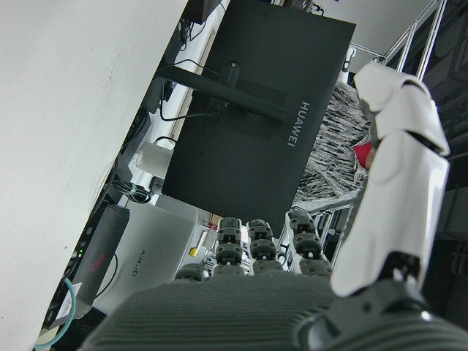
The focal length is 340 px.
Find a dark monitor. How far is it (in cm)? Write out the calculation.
Pixel: (239, 160)
Opposite edges: (201, 89), (317, 131)
Size in pixels = √((317 − 201)² + (131 − 89)²) = 123 px
Actual size ≈ 28.0 cm
Depth = focal length × actual size / size in pixels = 340 × 28.0 / 123 = 77.4 cm
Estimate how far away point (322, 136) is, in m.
1.29
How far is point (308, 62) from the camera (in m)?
0.79
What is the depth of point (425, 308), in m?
0.08
